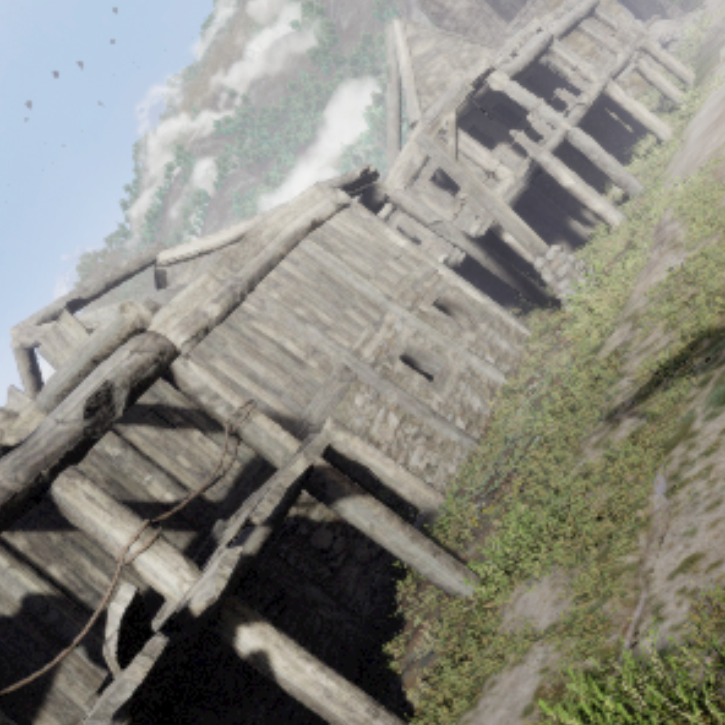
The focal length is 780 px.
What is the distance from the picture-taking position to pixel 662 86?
29192 mm

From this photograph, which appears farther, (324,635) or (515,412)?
(515,412)

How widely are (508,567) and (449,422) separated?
6366mm

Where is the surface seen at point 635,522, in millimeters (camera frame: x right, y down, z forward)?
(2426, 1471, 6899)

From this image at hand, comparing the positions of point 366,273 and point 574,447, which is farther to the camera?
point 366,273

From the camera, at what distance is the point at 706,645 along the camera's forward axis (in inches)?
186

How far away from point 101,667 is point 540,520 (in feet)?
17.0

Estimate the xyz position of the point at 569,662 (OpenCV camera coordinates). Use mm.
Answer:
(1603, 2351, 5835)

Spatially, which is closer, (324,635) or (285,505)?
(285,505)

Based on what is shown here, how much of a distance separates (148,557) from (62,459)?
4.24 ft

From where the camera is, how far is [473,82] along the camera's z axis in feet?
75.3

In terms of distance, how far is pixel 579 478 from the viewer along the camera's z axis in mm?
8500

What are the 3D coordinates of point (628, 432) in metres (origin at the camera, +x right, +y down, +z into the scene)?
(2.91, 0.83, 8.66)

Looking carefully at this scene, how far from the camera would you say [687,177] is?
16.4m

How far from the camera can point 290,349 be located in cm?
1400

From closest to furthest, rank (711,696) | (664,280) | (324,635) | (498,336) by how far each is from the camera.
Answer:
(711,696)
(324,635)
(664,280)
(498,336)

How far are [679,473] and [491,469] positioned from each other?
221 inches

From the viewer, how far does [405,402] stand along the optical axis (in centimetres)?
1442

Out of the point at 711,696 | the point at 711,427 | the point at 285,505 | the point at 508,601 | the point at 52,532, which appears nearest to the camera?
the point at 711,696

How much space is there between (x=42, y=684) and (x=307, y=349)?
7.58 m

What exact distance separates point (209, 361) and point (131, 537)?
579cm

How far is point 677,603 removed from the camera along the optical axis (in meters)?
5.43

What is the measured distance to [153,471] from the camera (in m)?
10.6
